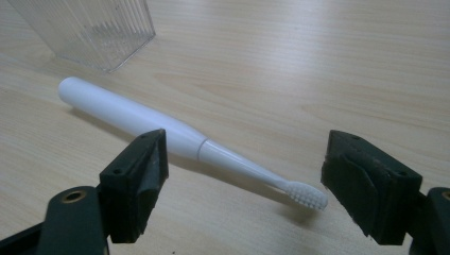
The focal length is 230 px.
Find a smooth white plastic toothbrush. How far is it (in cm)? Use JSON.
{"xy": [122, 113], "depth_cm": 17.7}
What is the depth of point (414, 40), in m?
0.229
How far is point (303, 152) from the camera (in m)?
0.163
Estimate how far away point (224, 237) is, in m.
0.134
